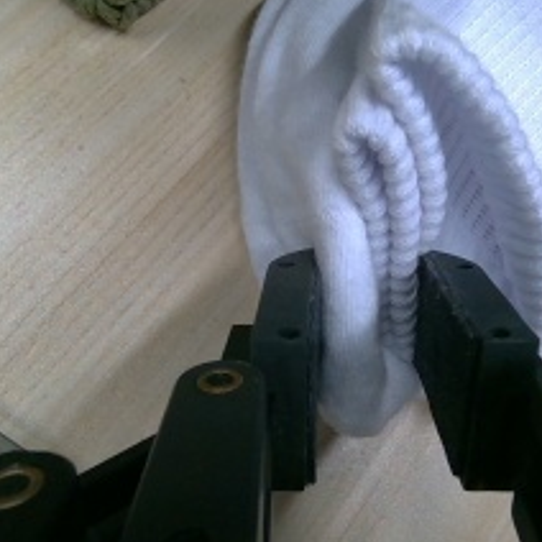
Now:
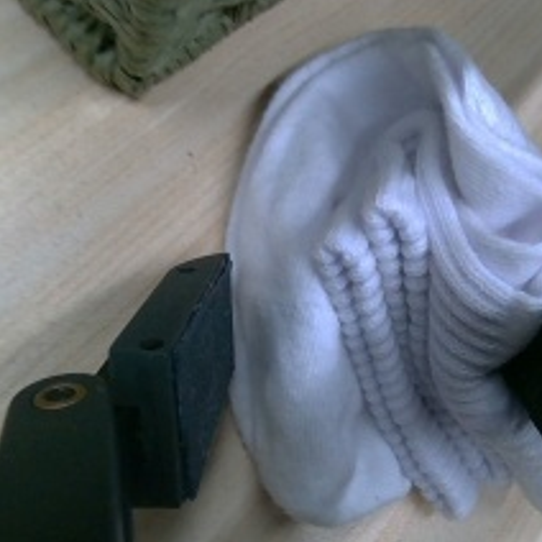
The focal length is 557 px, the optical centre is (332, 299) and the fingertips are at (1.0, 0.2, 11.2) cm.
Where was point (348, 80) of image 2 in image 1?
out of view
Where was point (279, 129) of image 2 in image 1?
[270, 47]
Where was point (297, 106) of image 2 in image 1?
[284, 22]
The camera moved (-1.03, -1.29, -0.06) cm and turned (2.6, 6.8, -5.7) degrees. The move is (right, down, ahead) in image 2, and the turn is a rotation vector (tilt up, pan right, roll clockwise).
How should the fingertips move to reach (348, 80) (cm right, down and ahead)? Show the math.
Same point in image 1: out of view, so can't triangulate
Depth by eye: about 9.9 cm
Right of the camera = (x - centre x) * depth / focal length = (348 - 332) * 9.9 / 557 = 0.3 cm
Down from the camera = (y - centre y) * depth / focal length = (80 - 299) * 9.9 / 557 = -3.9 cm
Offset = (right, down, depth) - fingertips = (0.3, -3.9, 9.9) - (1.0, 0.2, 11.2) = (-0.7, -4.1, -1.3) cm
If I closed now, would that point be between the fingertips? no
